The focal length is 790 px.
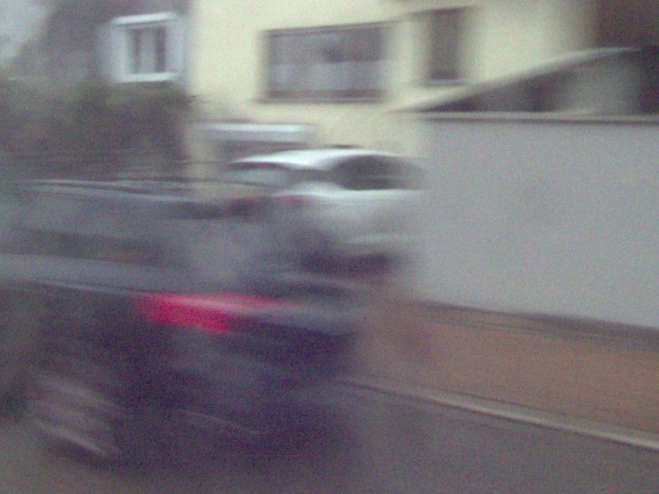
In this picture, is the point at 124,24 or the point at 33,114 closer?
the point at 33,114

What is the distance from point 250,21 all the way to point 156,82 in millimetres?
3035

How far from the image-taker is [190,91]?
1621cm

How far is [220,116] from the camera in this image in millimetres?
15826

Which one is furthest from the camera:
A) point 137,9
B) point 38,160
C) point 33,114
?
point 137,9

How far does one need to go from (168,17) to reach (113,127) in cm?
322

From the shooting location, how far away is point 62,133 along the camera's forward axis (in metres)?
13.4

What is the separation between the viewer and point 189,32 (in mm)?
16017

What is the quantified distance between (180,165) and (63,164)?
9.31ft

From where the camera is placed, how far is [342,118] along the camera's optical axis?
1413cm

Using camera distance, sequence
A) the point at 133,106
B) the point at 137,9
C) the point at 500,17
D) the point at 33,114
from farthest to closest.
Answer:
1. the point at 137,9
2. the point at 133,106
3. the point at 33,114
4. the point at 500,17

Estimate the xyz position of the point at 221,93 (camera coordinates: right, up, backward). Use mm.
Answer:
(-2206, 3032, -15783)

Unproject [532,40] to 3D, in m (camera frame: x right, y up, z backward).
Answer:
(2.73, 2.73, -10.76)

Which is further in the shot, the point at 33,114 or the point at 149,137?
the point at 149,137

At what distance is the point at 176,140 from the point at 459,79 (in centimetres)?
676

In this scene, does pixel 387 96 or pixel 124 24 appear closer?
pixel 387 96

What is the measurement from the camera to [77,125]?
1368 centimetres

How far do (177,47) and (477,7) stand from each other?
740 centimetres

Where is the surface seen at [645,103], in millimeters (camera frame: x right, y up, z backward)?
(4409, 1974, -11367)

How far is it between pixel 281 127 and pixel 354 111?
5.55 feet

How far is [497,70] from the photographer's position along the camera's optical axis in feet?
36.4

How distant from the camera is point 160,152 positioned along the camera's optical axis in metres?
15.6

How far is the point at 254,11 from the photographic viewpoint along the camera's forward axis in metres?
15.1
